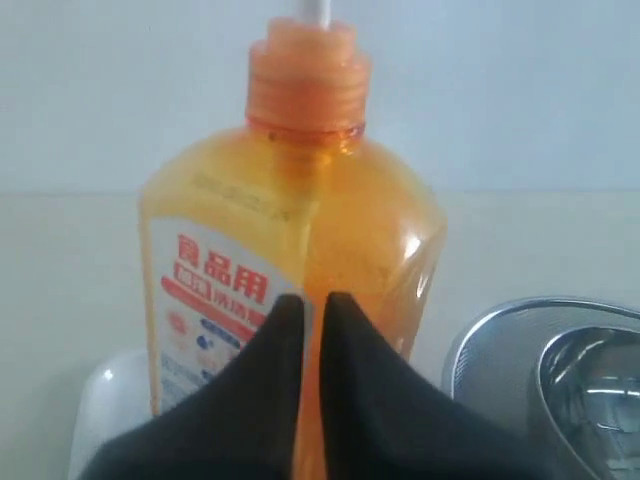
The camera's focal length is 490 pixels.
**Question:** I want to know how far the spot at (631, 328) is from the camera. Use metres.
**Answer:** 0.303 metres

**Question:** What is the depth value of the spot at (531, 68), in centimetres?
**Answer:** 52.8 centimetres

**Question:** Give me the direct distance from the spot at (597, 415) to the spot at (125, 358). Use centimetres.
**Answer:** 29.5 centimetres

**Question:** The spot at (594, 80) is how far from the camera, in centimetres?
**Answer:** 54.9 centimetres

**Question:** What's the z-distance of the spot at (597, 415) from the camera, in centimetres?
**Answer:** 28.9 centimetres

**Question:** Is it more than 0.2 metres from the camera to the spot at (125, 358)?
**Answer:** yep

